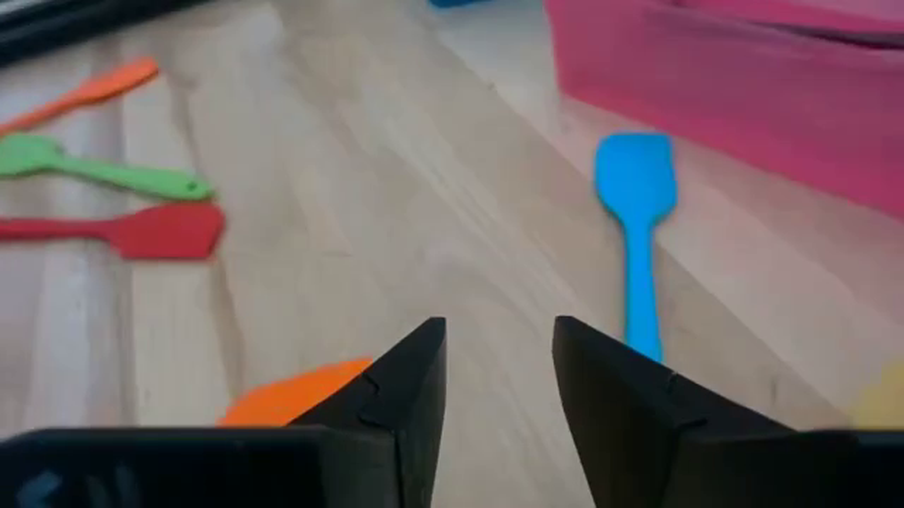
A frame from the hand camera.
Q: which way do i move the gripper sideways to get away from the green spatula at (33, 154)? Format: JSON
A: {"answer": "right"}
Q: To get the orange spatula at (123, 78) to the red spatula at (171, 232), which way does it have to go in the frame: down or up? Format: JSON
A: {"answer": "down"}
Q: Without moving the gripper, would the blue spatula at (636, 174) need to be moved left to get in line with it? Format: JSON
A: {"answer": true}
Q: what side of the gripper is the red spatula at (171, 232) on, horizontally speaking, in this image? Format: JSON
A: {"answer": "left"}
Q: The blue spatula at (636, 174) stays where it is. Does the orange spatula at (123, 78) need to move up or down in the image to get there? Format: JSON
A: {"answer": "down"}
